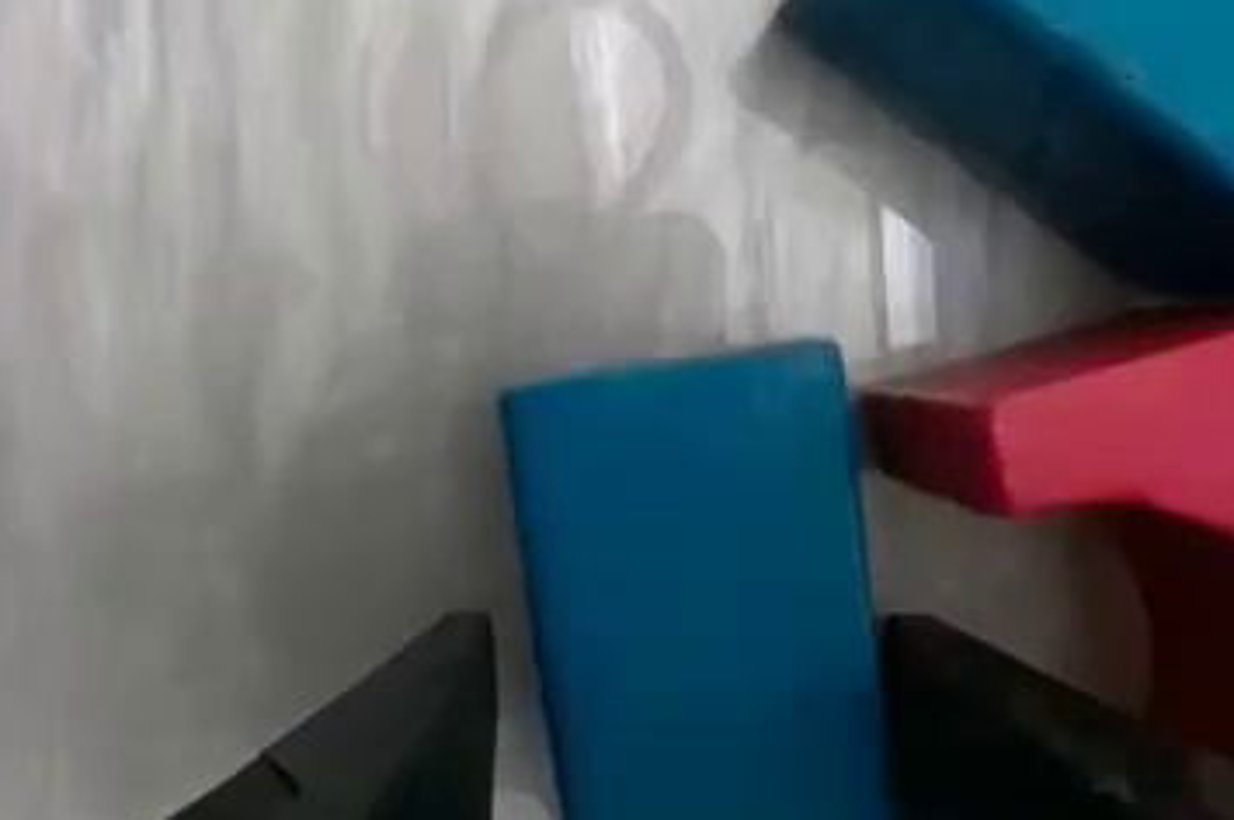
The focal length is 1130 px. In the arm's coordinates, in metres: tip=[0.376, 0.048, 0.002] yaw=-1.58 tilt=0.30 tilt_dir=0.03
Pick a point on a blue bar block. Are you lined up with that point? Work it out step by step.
Blue bar block: pixel (703, 693)
Where the gripper would land: (681, 675)
Gap right in the picture ≈ 0.001 m
Gap up in the picture ≈ 0.003 m
Picture right, in the arm's axes = (cos(yaw), sin(yaw)) = (cos(-1.58), sin(-1.58)) = (-0.009, -1.000)
Picture up, in the arm's axes = (-sin(yaw), cos(yaw)) = (1.000, -0.009)
Move = gap right × picture right + gap up × picture up = 0.001 × (-0.009, -1.000) + 0.003 × (1.000, -0.009) = (0.003, -0.001) m
Goal = tip + move = (0.376, 0.048) + (0.003, -0.001) = (0.379, 0.047) m
Distance to move = √(0.003² + (-0.001)²) = 0.003 m
Lined up (within 0.02 m)? 0.003 < 0.02, so yes
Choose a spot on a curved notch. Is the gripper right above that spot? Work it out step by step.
Curved notch: pixel (1214, 522)
Where the gripper would land: (681, 675)
Gap right in the picture ≈ 0.036 m
Gap up in the picture ≈ 0.018 m
Picture right, in the arm's axes = (cos(yaw), sin(yaw)) = (cos(-1.58), sin(-1.58)) = (-0.009, -1.000)
Picture up, in the arm's axes = (-sin(yaw), cos(yaw)) = (1.000, -0.009)
Move = gap right × picture right + gap up × picture up = 0.036 × (-0.009, -1.000) + 0.018 × (1.000, -0.009) = (0.018, -0.036) m
Goal = tip + move = (0.376, 0.048) + (0.018, -0.036) = (0.394, 0.012) m
Distance to move = √(0.018² + (-0.036)²) = 0.040 m
Lined up (within 0.02 m)? 0.040 ≥ 0.02, so no
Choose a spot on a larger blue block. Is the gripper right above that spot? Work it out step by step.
Larger blue block: pixel (1232, 71)
Where the gripper would land: (681, 675)
Gap right in the picture ≈ 0.037 m
Gap up in the picture ≈ 0.049 m
Picture right, in the arm's axes = (cos(yaw), sin(yaw)) = (cos(-1.58), sin(-1.58)) = (-0.009, -1.000)
Picture up, in the arm's axes = (-sin(yaw), cos(yaw)) = (1.000, -0.009)
Move = gap right × picture right + gap up × picture up = 0.037 × (-0.009, -1.000) + 0.049 × (1.000, -0.009) = (0.049, -0.037) m
Goal = tip + move = (0.376, 0.048) + (0.049, -0.037) = (0.425, 0.011) m
Distance to move = √(0.049² + (-0.037)²) = 0.061 m
Lined up (within 0.02 m)? 0.061 ≥ 0.02, so no
